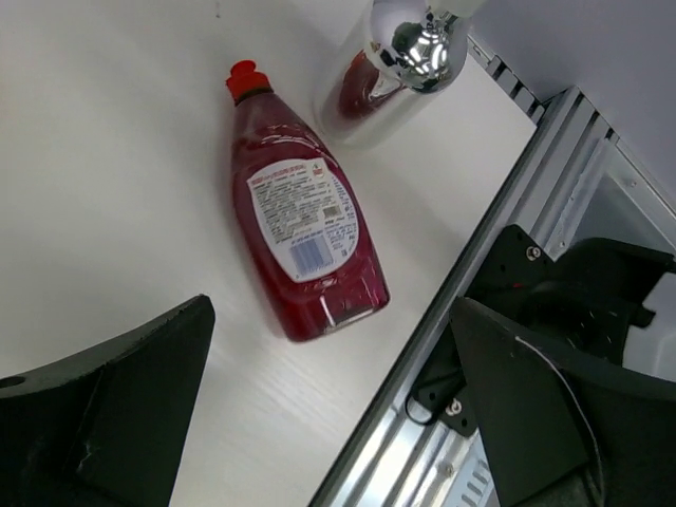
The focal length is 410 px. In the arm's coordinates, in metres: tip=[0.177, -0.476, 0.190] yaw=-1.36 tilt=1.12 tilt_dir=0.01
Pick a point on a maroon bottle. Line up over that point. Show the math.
Maroon bottle: pixel (303, 248)
Where the gripper would land: (246, 327)
Offset right in the image ≈ 0.026 m
Offset up in the image ≈ 0.052 m
Image right, in the arm's axes = (cos(yaw), sin(yaw)) = (cos(-1.36), sin(-1.36)) = (0.209, -0.978)
Image up, in the arm's axes = (-sin(yaw), cos(yaw)) = (0.978, 0.209)
Move = offset right × image right + offset up × image up = 0.026 × (0.209, -0.978) + 0.052 × (0.978, 0.209) = (0.056, -0.015) m
Goal = tip + move = (0.177, -0.476) + (0.056, -0.015) = (0.233, -0.491) m
Distance to move = √(0.056² + (-0.015)²) = 0.058 m
Lined up to begin with (within 0.02 m)? 0.058 ≥ 0.02, so no
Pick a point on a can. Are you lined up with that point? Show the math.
Can: pixel (396, 69)
Where the gripper would land: (246, 327)
Offset right in the image ≈ 0.064 m
Offset up in the image ≈ 0.159 m
Image right, in the arm's axes = (cos(yaw), sin(yaw)) = (cos(-1.36), sin(-1.36)) = (0.209, -0.978)
Image up, in the arm's axes = (-sin(yaw), cos(yaw)) = (0.978, 0.209)
Move = offset right × image right + offset up × image up = 0.064 × (0.209, -0.978) + 0.159 × (0.978, 0.209) = (0.169, -0.029) m
Goal = tip + move = (0.177, -0.476) + (0.169, -0.029) = (0.346, -0.505) m
Distance to move = √(0.169² + (-0.029)²) = 0.171 m
Lined up (within 0.02 m)? 0.171 ≥ 0.02, so no
